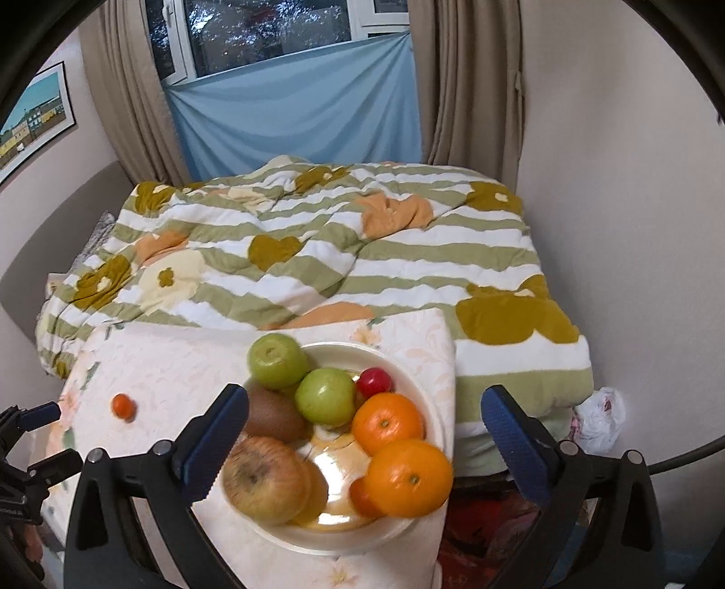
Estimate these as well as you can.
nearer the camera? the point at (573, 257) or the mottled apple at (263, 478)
The mottled apple at (263, 478) sits closer.

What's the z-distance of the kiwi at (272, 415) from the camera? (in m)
Close to 0.216 metres.

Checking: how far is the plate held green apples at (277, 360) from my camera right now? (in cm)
Looks like 21.9 centimetres.

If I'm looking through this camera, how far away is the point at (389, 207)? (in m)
0.769 metres.

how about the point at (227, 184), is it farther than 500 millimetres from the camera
yes

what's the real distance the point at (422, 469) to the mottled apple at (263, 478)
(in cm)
Best guess: 10.9 centimetres.

